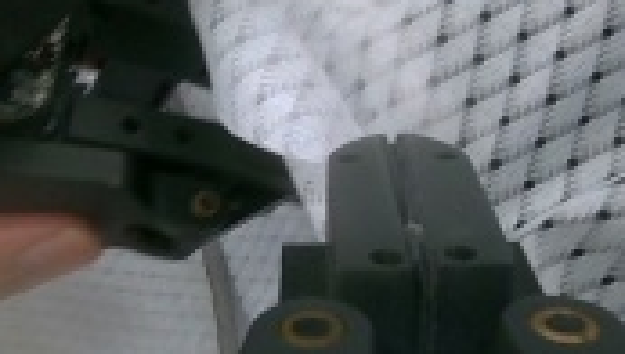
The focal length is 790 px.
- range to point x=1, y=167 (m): 0.13
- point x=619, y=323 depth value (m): 0.07
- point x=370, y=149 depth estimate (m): 0.11
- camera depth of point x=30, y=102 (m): 0.13
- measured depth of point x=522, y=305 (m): 0.07
